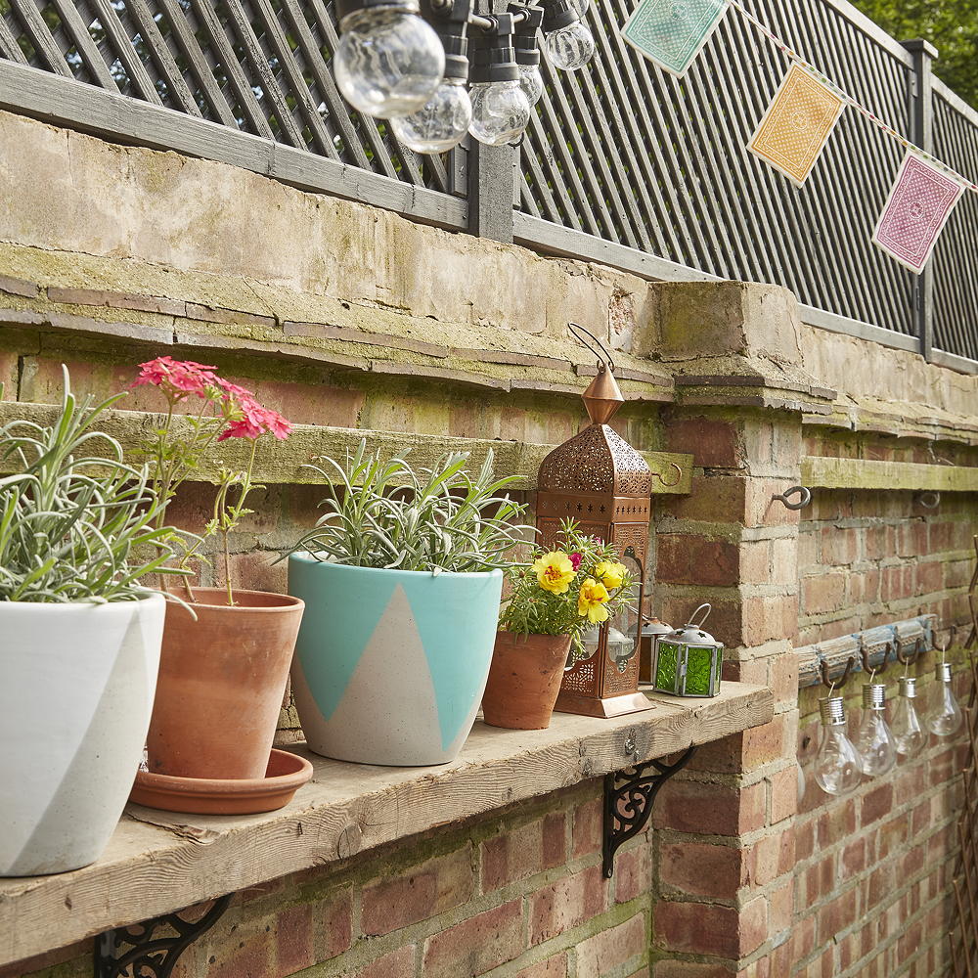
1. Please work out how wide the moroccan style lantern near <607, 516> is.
0.11 meters.
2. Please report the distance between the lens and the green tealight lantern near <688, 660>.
2.15 meters.
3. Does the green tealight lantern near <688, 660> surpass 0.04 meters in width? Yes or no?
Yes.
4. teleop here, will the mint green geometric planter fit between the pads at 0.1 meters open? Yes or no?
No.
